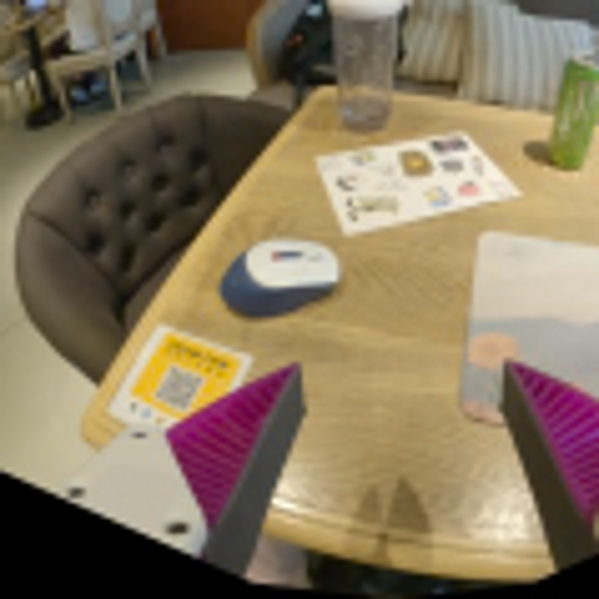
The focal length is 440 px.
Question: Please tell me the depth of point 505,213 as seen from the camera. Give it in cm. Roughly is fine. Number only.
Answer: 44

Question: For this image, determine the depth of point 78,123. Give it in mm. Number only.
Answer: 2452

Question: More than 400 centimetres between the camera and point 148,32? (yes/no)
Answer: no

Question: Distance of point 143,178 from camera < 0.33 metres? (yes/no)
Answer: no

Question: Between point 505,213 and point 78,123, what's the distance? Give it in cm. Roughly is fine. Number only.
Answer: 282

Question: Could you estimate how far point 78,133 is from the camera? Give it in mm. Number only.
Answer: 2354

